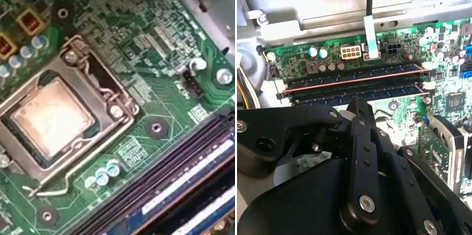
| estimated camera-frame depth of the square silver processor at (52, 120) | 21.1 cm |
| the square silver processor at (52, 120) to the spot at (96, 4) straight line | 6.2 cm |
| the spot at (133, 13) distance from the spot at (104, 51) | 2.4 cm |
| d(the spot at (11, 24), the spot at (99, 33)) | 4.4 cm |
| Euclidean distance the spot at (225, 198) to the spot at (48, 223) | 9.4 cm |
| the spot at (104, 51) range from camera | 21.2 cm |
